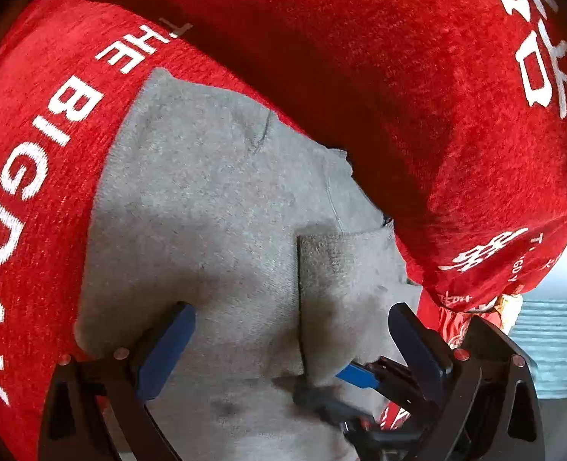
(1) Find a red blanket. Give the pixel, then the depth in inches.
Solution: 403,91, 5 in
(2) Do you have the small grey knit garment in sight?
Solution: Yes
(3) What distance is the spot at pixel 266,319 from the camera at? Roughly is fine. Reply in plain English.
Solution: The spot at pixel 266,319 is at a depth of 6 in.
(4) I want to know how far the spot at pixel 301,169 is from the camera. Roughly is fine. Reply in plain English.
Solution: The spot at pixel 301,169 lies at roughly 8 in from the camera.
